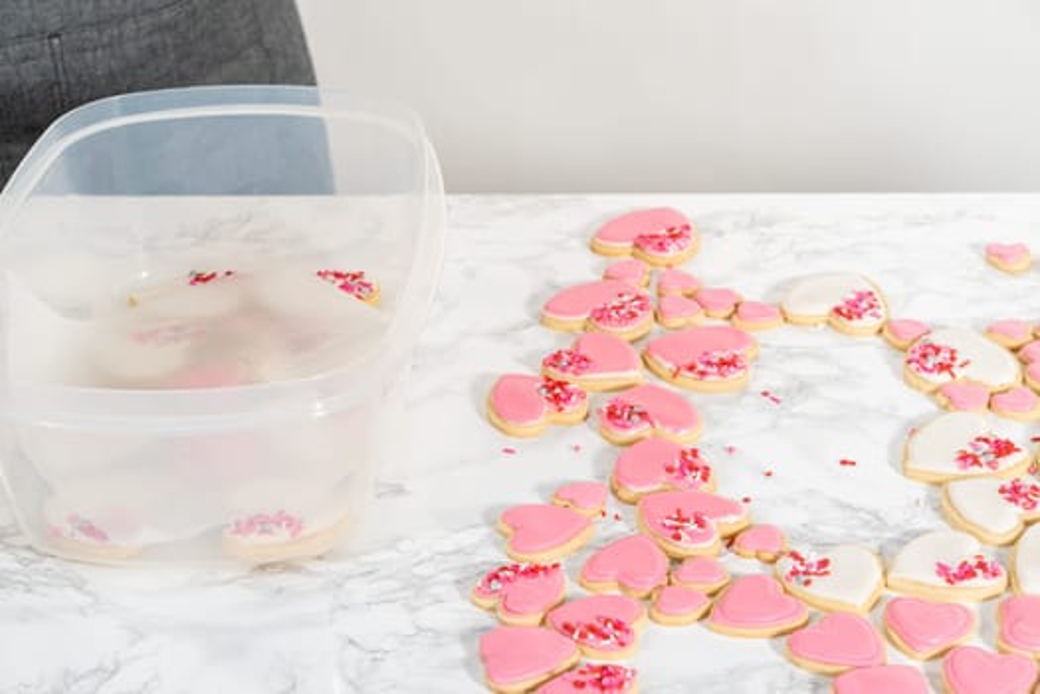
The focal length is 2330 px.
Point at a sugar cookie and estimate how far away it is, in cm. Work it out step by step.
Location: (945, 570)
Edges: (892, 564), (1005, 574)
Apparent size = √((1005 − 892)² + (574 − 564)²) = 113 px
True size ≈ 6.5 cm
Distance from the camera = focal length × true size / apparent size = 2330 × 6.5 / 113 = 134.0 cm
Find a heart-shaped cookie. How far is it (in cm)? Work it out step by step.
Location: (965, 449)
Edges: (904, 451), (1029, 447)
Apparent size = √((1029 − 904)² + (451 − 447)²) = 125 px
True size ≈ 7.6 cm
Distance from the camera = focal length × true size / apparent size = 2330 × 7.6 / 125 = 141.7 cm
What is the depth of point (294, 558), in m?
1.37
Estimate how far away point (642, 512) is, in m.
1.38
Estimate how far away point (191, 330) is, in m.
1.47
